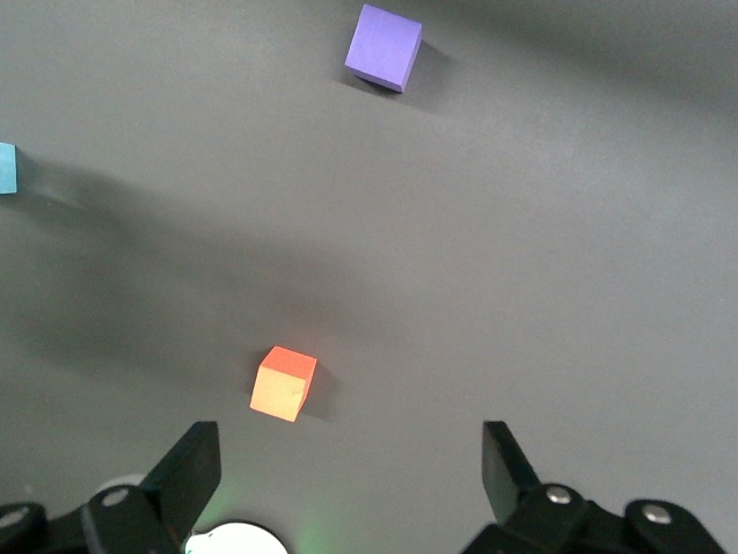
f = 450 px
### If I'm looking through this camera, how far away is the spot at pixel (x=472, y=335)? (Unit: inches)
Around 22.5 in.

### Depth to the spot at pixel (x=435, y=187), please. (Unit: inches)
Depth: 20.9 in.

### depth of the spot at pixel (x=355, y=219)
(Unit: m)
It's about 0.550 m away.

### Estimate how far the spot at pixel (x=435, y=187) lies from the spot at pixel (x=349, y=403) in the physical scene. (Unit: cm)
I'd say 31.1 cm.

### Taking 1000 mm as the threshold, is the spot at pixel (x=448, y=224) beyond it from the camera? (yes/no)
No.

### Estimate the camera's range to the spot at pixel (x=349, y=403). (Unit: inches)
24.2 in, roughly.

